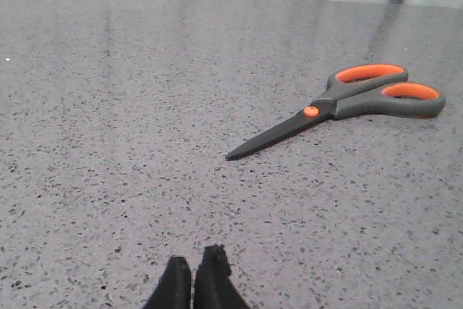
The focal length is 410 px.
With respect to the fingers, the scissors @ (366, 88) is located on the right.
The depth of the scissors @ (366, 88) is 12.5 inches.
